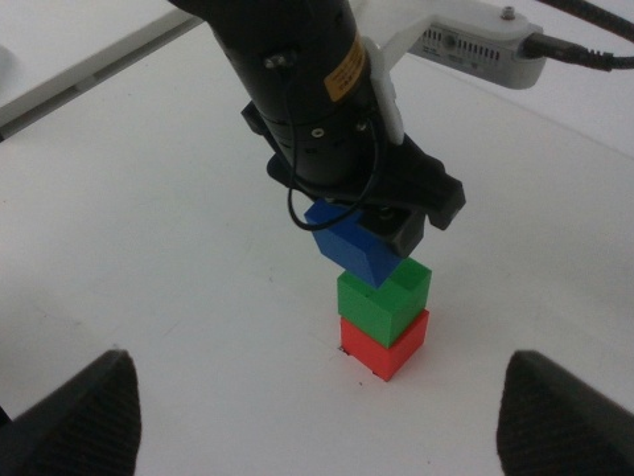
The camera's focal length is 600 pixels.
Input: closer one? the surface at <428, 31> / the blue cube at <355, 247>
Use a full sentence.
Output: Of the two, the surface at <428, 31> and the blue cube at <355, 247>, the one nearest the camera is the surface at <428, 31>.
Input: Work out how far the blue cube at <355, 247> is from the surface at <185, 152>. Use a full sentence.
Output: The Euclidean distance from the blue cube at <355, 247> to the surface at <185, 152> measures 36.1 centimetres.
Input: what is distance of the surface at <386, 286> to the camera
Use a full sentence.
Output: Measured from the camera, the surface at <386, 286> is 42.6 centimetres away.
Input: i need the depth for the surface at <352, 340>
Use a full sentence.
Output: The surface at <352, 340> has a depth from the camera of 48.9 centimetres.
